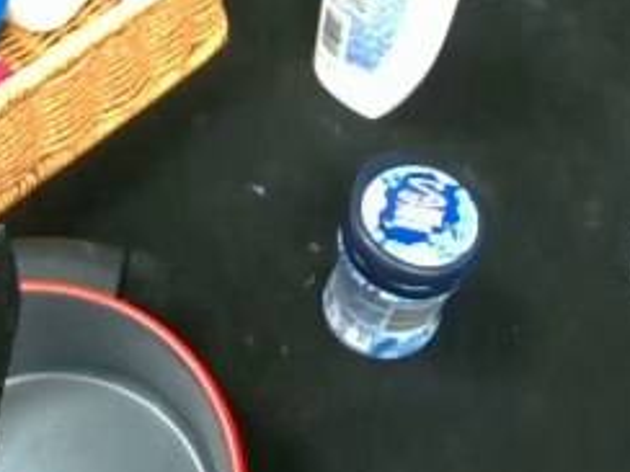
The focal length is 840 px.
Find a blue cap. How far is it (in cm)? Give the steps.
Position in the image: (414, 212)
Opposite edges: (349, 208), (476, 251)
Size in pixels = √((476 − 349)² + (251 − 208)²) = 134 px
Actual size ≈ 4.5 cm
Depth = focal length × actual size / size in pixels = 840 × 4.5 / 134 = 28.2 cm
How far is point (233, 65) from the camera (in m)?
0.408
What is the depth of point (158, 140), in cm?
38.6
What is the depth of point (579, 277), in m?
0.365
